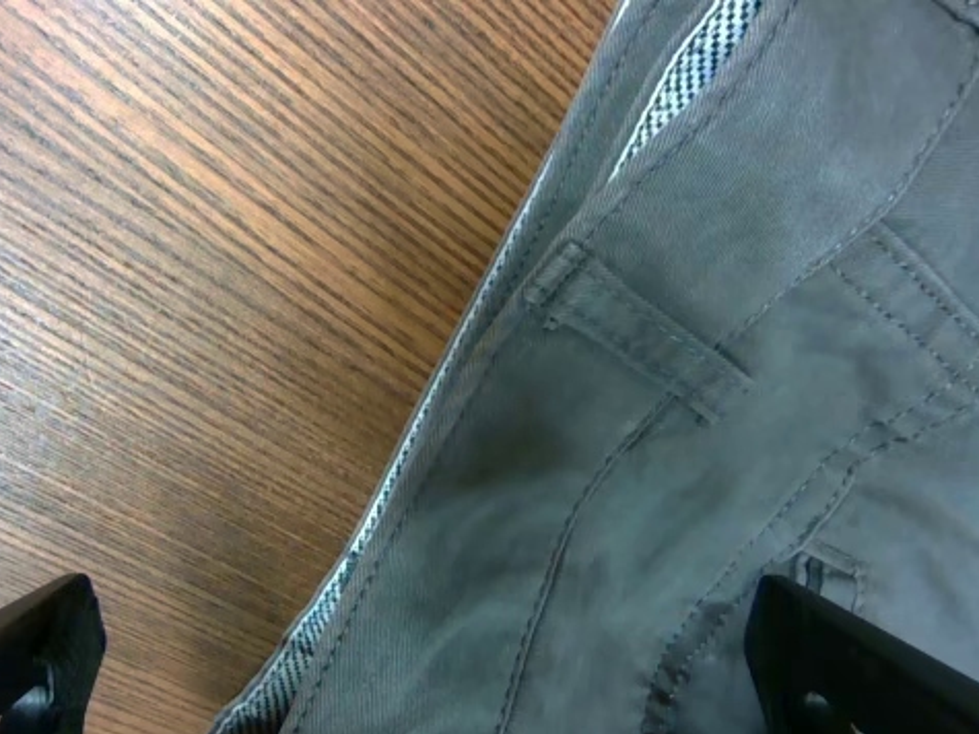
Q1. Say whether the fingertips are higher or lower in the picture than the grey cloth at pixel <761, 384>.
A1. lower

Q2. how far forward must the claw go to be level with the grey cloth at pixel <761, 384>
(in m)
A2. approx. 0.061 metres

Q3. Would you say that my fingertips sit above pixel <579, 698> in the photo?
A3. yes

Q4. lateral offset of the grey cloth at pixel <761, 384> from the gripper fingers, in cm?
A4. right 7.4 centimetres

